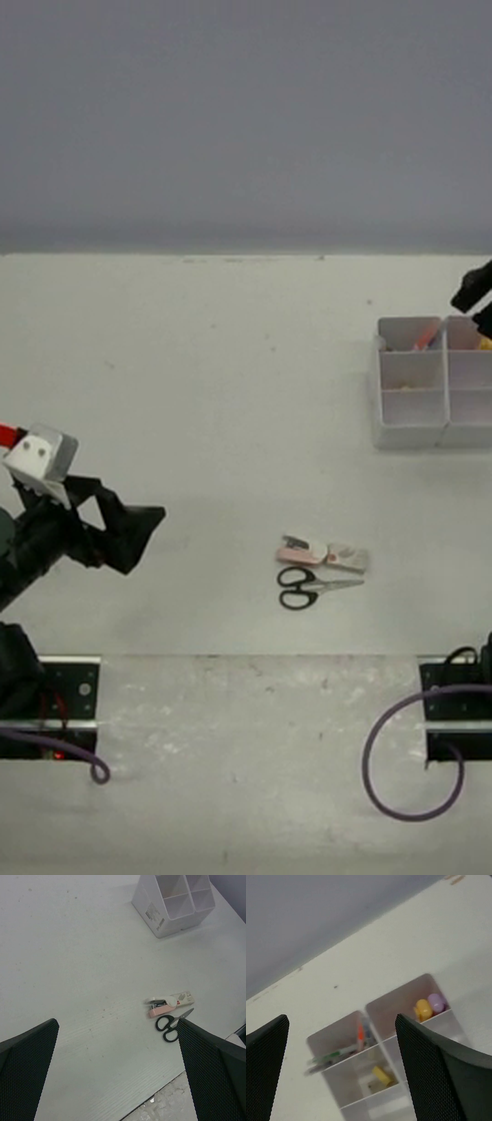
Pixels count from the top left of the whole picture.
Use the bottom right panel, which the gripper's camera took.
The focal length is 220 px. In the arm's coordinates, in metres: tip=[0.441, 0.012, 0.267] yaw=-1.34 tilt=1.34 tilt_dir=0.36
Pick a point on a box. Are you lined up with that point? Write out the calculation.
Box: pixel (319, 1042)
Spot straight below the gripper: (421, 1059)
Error right in the image ≈ -0.118 m
Error up in the image ≈ 0.017 m
Image right, in the arm's axes = (cos(yaw), sin(yaw)) = (cos(-1.34), sin(-1.34)) = (0.229, -0.973)
Image up, in the arm's axes = (-sin(yaw), cos(yaw)) = (0.973, 0.229)
Move = error right × image right + error up × image up = -0.118 × (0.229, -0.973) + 0.017 × (0.973, 0.229) = (-0.010, 0.119) m
Target = tip + move = (0.441, 0.012) + (-0.010, 0.119) = (0.431, 0.131) m
Distance to move = √((-0.010)² + 0.119²) = 0.119 m
Lined up (within 0.02 m)? 0.119 ≥ 0.02, so no
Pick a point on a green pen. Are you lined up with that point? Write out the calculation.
Green pen: pixel (335, 1055)
Spot straight below the gripper: (421, 1059)
Error right in the image ≈ -0.103 m
Error up in the image ≈ 0.000 m
Image right, in the arm's axes = (cos(yaw), sin(yaw)) = (cos(-1.34), sin(-1.34)) = (0.229, -0.973)
Image up, in the arm's axes = (-sin(yaw), cos(yaw)) = (0.973, 0.229)
Move = error right × image right + error up × image up = -0.103 × (0.229, -0.973) + 0.000 × (0.973, 0.229) = (-0.024, 0.100) m
Target = tip + move = (0.441, 0.012) + (-0.024, 0.100) = (0.417, 0.112) m
Distance to move = √((-0.024)² + 0.100²) = 0.103 m
Lined up (within 0.02 m)? 0.103 ≥ 0.02, so no
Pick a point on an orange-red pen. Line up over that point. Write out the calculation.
Orange-red pen: pixel (359, 1033)
Spot straight below the gripper: (421, 1059)
Error right in the image ≈ -0.062 m
Error up in the image ≈ 0.028 m
Image right, in the arm's axes = (cos(yaw), sin(yaw)) = (cos(-1.34), sin(-1.34)) = (0.229, -0.973)
Image up, in the arm's axes = (-sin(yaw), cos(yaw)) = (0.973, 0.229)
Move = error right × image right + error up × image up = -0.062 × (0.229, -0.973) + 0.028 × (0.973, 0.229) = (0.013, 0.067) m
Target = tip + move = (0.441, 0.012) + (0.013, 0.067) = (0.454, 0.079) m
Distance to move = √(0.013² + 0.067²) = 0.068 m
Lined up already (within 0.02 m)? 0.068 ≥ 0.02, so no
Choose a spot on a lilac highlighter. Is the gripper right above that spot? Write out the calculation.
Lilac highlighter: pixel (435, 1001)
Spot straight below the gripper: (421, 1059)
Error right in the image ≈ 0.046 m
Error up in the image ≈ 0.051 m
Image right, in the arm's axes = (cos(yaw), sin(yaw)) = (cos(-1.34), sin(-1.34)) = (0.229, -0.973)
Image up, in the arm's axes = (-sin(yaw), cos(yaw)) = (0.973, 0.229)
Move = error right × image right + error up × image up = 0.046 × (0.229, -0.973) + 0.051 × (0.973, 0.229) = (0.060, -0.033) m
Target = tip + move = (0.441, 0.012) + (0.060, -0.033) = (0.501, -0.021) m
Distance to move = √(0.060² + (-0.033)²) = 0.068 m
Lined up (within 0.02 m)? 0.068 ≥ 0.02, so no
